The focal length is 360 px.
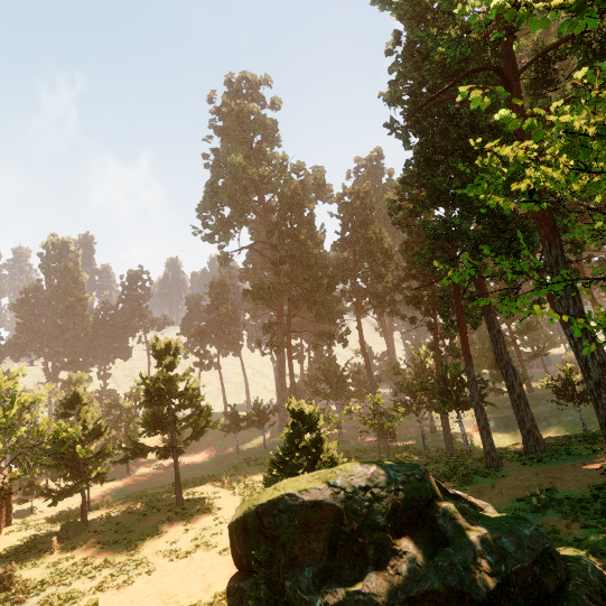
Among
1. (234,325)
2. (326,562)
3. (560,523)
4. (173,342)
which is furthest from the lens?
(234,325)

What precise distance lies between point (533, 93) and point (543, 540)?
26.9 meters

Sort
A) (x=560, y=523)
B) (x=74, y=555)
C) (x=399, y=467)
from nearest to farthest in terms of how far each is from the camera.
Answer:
(x=399, y=467), (x=560, y=523), (x=74, y=555)

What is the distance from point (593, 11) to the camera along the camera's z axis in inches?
155

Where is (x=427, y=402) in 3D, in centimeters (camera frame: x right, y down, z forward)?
(1282, 1037, 3784)

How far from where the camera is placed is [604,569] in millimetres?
9768

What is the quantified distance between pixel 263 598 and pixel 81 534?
20.2 m

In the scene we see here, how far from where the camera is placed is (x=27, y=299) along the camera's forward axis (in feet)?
229

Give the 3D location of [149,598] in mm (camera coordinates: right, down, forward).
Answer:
(-6205, 11897, 14103)

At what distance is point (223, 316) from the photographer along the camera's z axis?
2366 inches

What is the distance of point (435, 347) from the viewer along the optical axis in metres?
34.8

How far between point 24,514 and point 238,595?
32616 millimetres

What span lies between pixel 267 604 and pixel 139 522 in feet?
58.9

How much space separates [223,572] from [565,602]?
42.2 ft

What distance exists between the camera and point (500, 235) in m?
23.2

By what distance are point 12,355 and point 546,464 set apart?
272 ft

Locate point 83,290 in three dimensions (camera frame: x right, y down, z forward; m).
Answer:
(-44.51, -2.49, 70.53)

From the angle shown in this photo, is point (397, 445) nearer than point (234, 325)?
Yes

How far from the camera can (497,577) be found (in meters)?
7.03

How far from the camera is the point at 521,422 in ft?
75.5

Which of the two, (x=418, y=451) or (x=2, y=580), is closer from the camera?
(x=2, y=580)

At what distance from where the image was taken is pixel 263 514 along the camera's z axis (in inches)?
326

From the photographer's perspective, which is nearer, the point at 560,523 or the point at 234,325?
the point at 560,523
